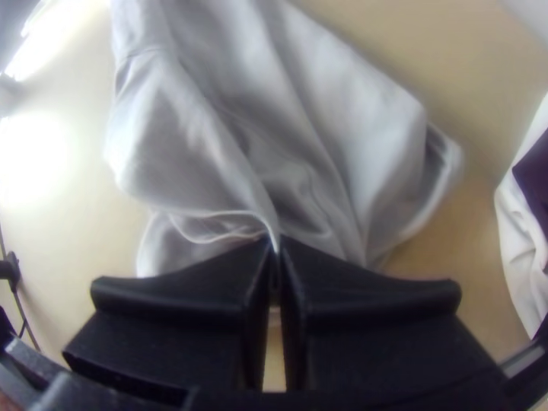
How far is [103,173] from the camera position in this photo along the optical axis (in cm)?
20.4

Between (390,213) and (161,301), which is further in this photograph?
(390,213)

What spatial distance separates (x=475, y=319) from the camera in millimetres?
138

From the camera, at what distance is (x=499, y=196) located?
0.455 feet

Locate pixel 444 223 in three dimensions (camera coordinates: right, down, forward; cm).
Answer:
(11.8, 1.6, 15.3)

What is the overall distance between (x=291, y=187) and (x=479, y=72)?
0.21m

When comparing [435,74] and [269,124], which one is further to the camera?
[435,74]

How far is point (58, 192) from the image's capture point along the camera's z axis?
0.21m

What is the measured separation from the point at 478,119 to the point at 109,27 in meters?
0.44

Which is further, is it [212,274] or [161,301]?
[212,274]

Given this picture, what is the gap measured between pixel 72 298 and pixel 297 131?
0.27m

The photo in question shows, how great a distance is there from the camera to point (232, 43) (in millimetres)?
160

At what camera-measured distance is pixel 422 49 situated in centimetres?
17.0

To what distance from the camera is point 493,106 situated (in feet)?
0.50

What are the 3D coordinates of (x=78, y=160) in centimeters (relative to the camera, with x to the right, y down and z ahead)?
(-20.5, -4.0, 21.4)

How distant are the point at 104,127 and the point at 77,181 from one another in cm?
6.3

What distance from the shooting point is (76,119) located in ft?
0.74

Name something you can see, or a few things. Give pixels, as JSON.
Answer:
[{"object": "shirt", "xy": [200, 122]}]
